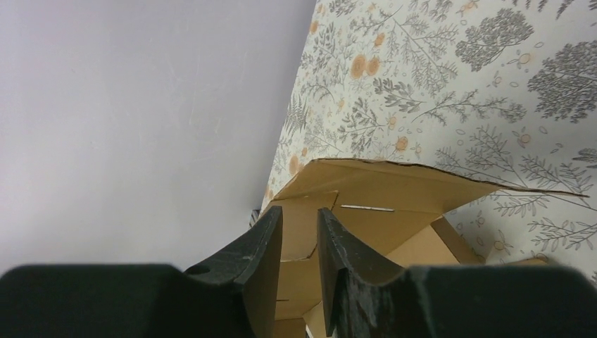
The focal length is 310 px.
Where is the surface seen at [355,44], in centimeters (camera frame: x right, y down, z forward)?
(9.1, -21.4, 50.6)

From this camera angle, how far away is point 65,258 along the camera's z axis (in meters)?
0.758

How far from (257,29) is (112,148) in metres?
0.426

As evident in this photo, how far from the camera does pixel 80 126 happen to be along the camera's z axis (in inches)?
25.36

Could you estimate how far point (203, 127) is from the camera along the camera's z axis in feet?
2.429

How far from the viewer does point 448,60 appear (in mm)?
339

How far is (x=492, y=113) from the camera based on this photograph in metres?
0.289

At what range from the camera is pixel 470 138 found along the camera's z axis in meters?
0.307

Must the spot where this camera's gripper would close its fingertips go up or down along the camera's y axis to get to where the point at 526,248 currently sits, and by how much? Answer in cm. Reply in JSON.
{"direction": "down", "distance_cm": 4.6}

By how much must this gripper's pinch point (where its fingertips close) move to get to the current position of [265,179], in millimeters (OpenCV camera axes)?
(-103, 1, 719)

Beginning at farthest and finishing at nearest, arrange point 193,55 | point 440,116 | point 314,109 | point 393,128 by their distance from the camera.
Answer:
point 193,55 → point 314,109 → point 393,128 → point 440,116

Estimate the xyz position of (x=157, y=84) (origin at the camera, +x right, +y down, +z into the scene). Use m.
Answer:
(-0.316, -0.194, 0.663)

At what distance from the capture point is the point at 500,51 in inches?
11.31

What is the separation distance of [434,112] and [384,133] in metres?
0.084

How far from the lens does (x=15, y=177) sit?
25.21 inches

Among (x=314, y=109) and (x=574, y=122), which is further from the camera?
(x=314, y=109)

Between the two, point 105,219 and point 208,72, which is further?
point 105,219

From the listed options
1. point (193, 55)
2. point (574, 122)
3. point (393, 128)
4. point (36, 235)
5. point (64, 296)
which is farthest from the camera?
point (36, 235)

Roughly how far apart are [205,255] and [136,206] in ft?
0.830

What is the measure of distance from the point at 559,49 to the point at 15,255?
104.2 cm

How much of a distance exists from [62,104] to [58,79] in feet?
0.161

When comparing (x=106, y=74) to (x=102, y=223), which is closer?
(x=106, y=74)

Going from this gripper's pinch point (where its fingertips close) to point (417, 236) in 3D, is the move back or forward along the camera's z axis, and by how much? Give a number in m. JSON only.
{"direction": "forward", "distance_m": 0.167}

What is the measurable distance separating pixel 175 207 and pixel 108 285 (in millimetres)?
839

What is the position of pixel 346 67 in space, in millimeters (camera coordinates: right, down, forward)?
(78, -181, 525)

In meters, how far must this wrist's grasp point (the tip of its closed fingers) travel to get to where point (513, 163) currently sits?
0.224

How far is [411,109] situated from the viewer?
382 millimetres
